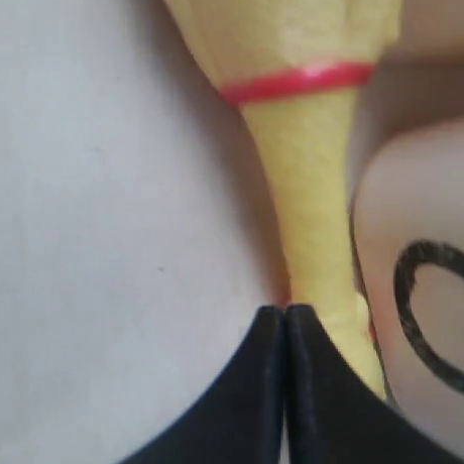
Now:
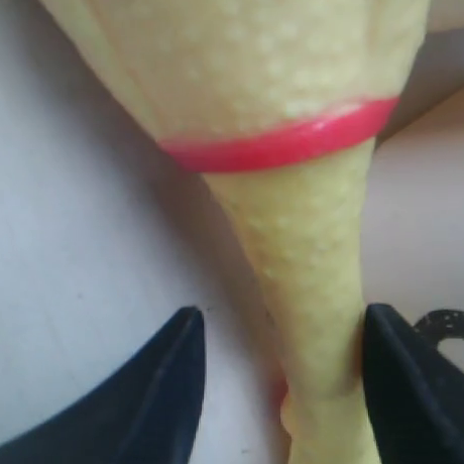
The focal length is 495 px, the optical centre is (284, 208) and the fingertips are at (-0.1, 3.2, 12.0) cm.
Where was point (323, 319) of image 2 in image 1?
[311, 216]
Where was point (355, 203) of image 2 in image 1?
[338, 133]
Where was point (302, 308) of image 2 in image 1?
[296, 205]
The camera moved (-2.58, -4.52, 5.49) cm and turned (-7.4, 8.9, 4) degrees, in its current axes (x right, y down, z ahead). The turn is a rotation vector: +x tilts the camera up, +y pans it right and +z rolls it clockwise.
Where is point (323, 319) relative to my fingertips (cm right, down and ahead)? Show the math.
Same point in image 1: (311, 216)
Lens distortion: small
Without the rotation = (311, 216) rotated by (7.4, -8.9, -4) degrees = (232, 152)
Parallax in y = 152 − 319 = -167 px
Pixels from centre = 152 − 208 = -56 px
Depth = (focal length × move down − pixels from centre × move ahead) / parallax = (495 × (-4.52) − (-56) × 5.49) / (-167) = (-2237.4 − (-307.44)) / (-167) = -1929.96 / (-167) = 11.6 cm
Right of the camera = (x − centre x) × depth / focal length = (323 − 284) × 11.6 / 495 = 0.9 cm
Down from the camera = (y − centre y) × depth / focal length = (319 − 208) × 11.6 / 495 = 2.6 cm
Offset = (right, down, depth) − fingertips = (0.9, 2.6, 11.6) − (-0.1, 3.2, 12.0) = (1.0, -0.6, -0.4) cm
Would the fingertips close on that exact spot? yes
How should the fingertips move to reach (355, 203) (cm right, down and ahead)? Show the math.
Same point in image 1: (338, 133)
Lens distortion: small
Without the rotation = (338, 133) rotated by (7.4, -8.9, -4) degrees = (254, 65)
Parallax in y = 65 − 203 = -138 px
Pixels from centre = 65 − 208 = -143 px
Depth = (focal length × move down − pixels from centre × move ahead) / parallax = (495 × (-4.52) − (-143) × 5.49) / (-138) = (-2237.4 − (-785.07)) / (-138) = -1452.33 / (-138) = 10.5 cm
Right of the camera = (x − centre x) × depth / focal length = (355 − 284) × 10.5 / 495 = 1.5 cm
Down from the camera = (y − centre y) × depth / focal length = (203 − 208) × 10.5 / 495 = -0.1 cm
Offset = (right, down, depth) − fingertips = (1.5, -0.1, 10.5) − (-0.1, 3.2, 12.0) = (1.6, -3.3, -1.5) cm
Would the fingertips close on that exact spot? no
